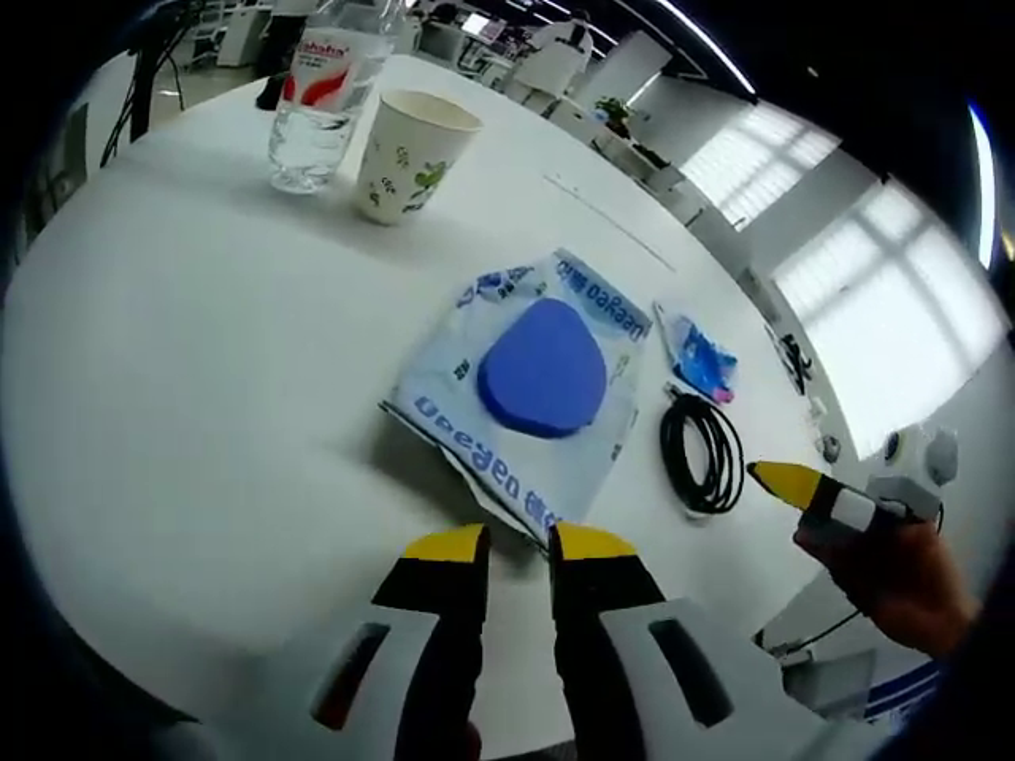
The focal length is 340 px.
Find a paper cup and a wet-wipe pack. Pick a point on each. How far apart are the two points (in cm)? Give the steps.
Paper cup: at (421, 133), depth ≈ 13.7 cm
Wet-wipe pack: at (536, 482), depth ≈ 15.2 cm
Difference across the image ≈ 18.7 cm
Depth difference = 15.2 - 13.7 = 1.5 cm
Total distance = √(difference across the image² + depth difference²) = √(18.7² + 1.5²) = 18.8 cm
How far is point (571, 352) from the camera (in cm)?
21.7
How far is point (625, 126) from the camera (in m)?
2.691
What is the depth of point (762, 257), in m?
2.389
